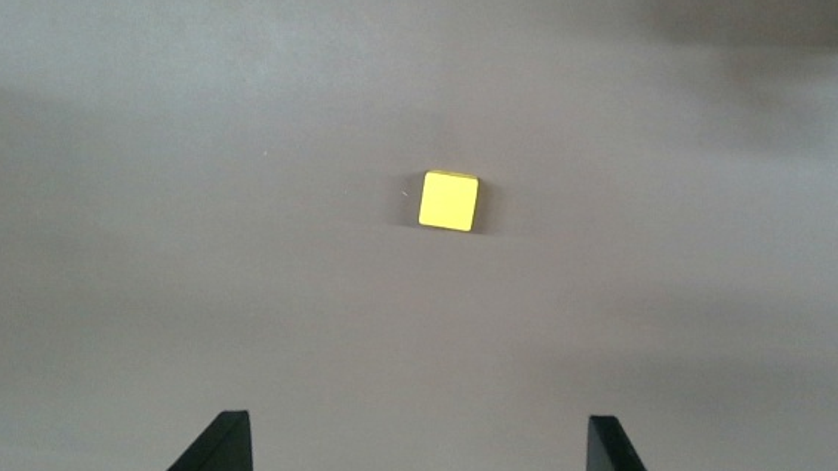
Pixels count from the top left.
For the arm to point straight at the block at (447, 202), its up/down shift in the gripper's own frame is 3.4 centimetres up.
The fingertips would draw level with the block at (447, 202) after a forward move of 38.1 centimetres.
